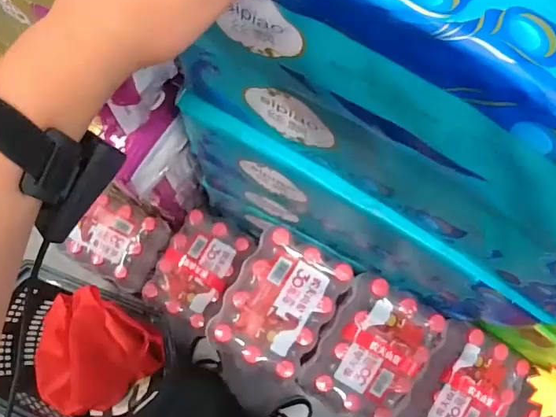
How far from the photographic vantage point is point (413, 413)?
83.8 centimetres

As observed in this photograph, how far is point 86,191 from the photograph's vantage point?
0.278 metres

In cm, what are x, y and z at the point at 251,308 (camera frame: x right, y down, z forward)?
(-4.3, 16.2, 77.0)

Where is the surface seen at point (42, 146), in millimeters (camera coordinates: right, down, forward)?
(-115, -34, 217)

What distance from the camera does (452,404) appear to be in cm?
74.4

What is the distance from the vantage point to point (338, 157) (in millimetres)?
487

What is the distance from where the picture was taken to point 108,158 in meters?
0.289

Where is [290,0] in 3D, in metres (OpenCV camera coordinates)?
(0.007, -0.125, 0.269)

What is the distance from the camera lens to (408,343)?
784 mm

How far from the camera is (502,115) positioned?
0.850 feet

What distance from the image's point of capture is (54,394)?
1047 mm

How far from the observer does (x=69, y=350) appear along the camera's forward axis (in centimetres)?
96.0
